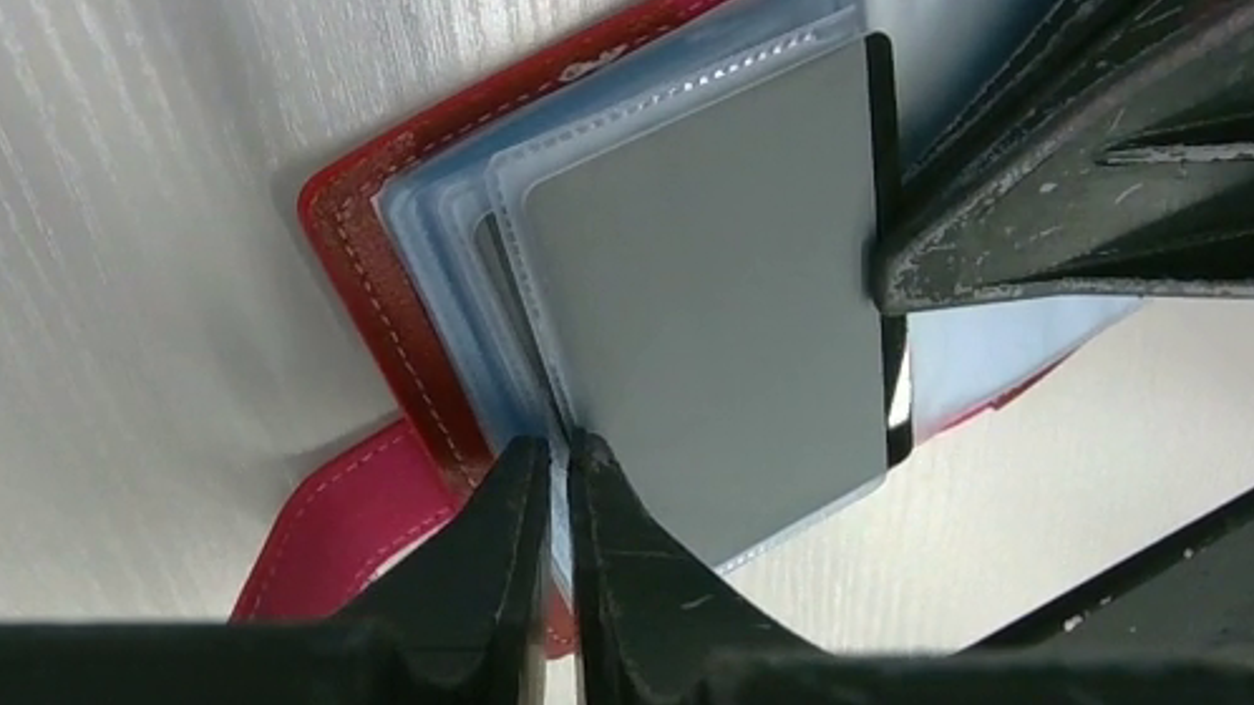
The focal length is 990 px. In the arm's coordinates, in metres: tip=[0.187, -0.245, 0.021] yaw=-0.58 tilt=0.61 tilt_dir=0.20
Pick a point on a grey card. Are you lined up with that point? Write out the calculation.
Grey card: pixel (698, 255)
Where the gripper would land if lowered vertically: (528, 426)
Offset right in the picture ≈ 0.022 m
Offset up in the picture ≈ 0.031 m
Picture right, in the arm's axes = (cos(yaw), sin(yaw)) = (cos(-0.58), sin(-0.58)) = (0.836, -0.548)
Picture up, in the arm's axes = (-sin(yaw), cos(yaw)) = (0.548, 0.836)
Move = offset right * picture right + offset up * picture up = 0.022 * (0.836, -0.548) + 0.031 * (0.548, 0.836) = (0.035, 0.014) m
New position = tip + move = (0.187, -0.245) + (0.035, 0.014) = (0.222, -0.231) m
Distance to move = sqrt(0.035^2 + 0.014^2) = 0.038 m
Lined up (within 0.02 m)? 0.038 >= 0.02, so no
